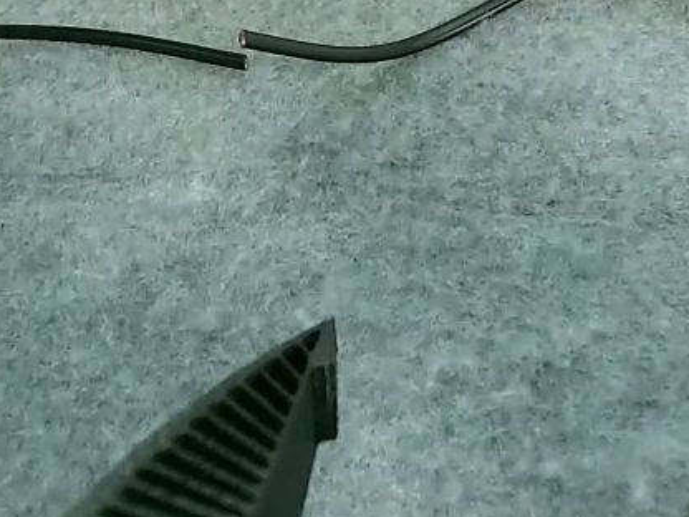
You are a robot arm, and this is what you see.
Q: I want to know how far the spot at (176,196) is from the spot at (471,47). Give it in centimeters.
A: 9.6 centimeters
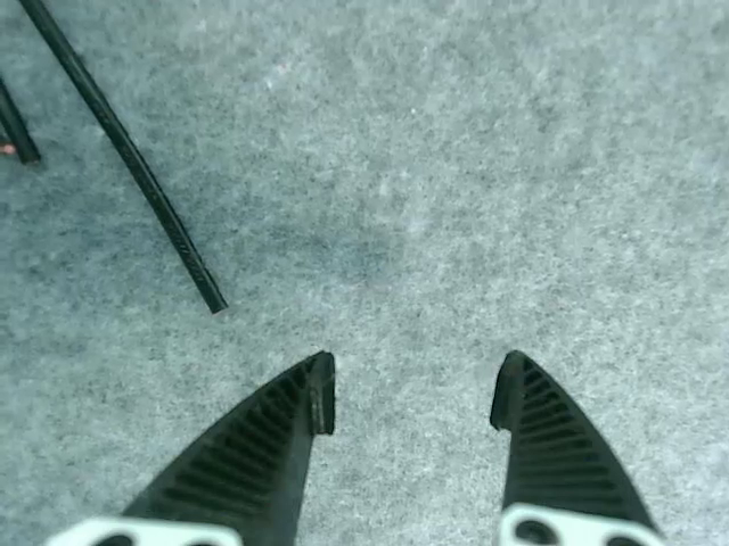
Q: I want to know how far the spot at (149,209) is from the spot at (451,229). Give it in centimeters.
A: 9.4 centimeters
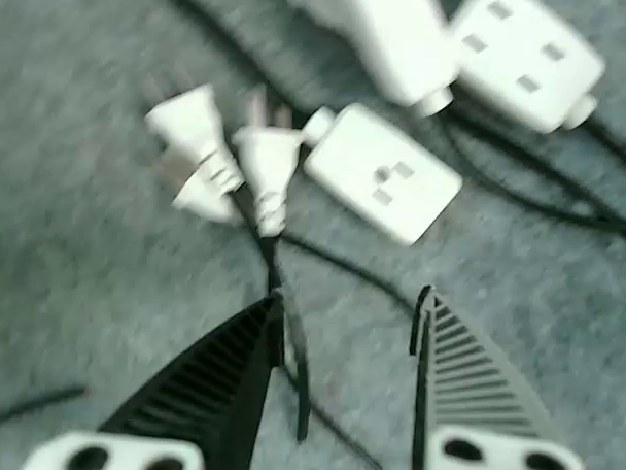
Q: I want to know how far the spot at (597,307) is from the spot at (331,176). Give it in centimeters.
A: 11.7 centimeters
